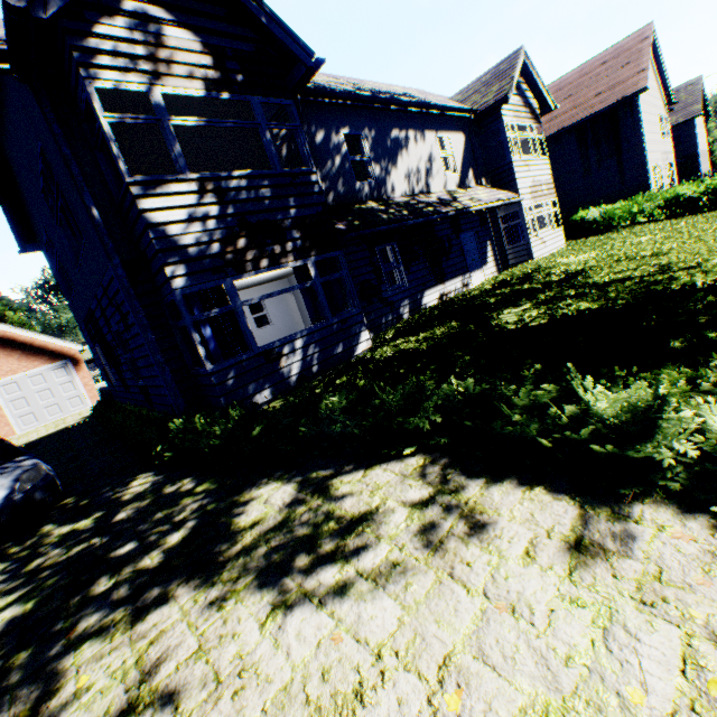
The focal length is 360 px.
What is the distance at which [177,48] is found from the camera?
264 inches

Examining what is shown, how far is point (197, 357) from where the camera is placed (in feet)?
25.3

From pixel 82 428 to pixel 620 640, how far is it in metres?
19.6

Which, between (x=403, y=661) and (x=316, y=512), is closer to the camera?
(x=403, y=661)

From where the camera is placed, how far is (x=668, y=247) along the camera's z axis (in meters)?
11.9

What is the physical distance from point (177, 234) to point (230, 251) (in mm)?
969

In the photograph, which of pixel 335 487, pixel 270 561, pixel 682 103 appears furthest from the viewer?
pixel 682 103

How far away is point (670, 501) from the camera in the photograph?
2.87 m

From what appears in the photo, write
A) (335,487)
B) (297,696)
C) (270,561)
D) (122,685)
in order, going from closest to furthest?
(297,696), (122,685), (270,561), (335,487)

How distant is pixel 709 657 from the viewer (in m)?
1.92

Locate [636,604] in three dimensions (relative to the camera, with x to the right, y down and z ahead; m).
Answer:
(1.74, 1.54, 2.24)

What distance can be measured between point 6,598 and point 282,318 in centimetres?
1686

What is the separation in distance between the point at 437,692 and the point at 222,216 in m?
7.57

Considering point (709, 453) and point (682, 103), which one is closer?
point (709, 453)

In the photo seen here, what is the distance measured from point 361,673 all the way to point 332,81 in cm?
1744

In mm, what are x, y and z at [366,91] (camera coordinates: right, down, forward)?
(303, -9631, 12922)

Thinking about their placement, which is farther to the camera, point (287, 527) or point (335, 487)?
point (335, 487)

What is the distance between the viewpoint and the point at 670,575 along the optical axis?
2355mm

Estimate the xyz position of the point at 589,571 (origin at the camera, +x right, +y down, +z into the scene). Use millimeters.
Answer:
(1620, 1494, 2510)

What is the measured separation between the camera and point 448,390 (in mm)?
4484

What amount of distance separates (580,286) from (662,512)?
8096 millimetres

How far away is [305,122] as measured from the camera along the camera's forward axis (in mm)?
9891

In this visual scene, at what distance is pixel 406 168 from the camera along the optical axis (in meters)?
12.6
